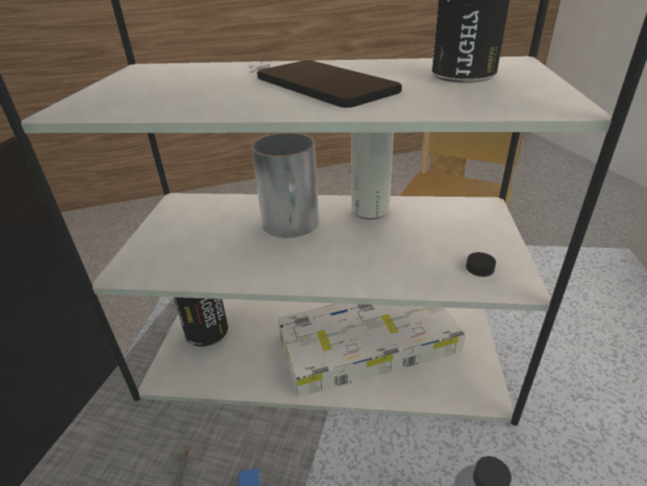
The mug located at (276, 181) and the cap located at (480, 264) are ten inches apart.
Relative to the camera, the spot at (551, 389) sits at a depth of twenty-four inches.
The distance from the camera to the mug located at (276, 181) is twenty-one inches.
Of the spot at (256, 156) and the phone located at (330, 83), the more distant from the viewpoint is the spot at (256, 156).
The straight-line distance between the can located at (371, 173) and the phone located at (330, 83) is six inches.
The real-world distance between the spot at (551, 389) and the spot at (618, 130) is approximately sixteen inches.
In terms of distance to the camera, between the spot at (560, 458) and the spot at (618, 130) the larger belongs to the spot at (560, 458).
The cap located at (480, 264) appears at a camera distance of nineteen inches.
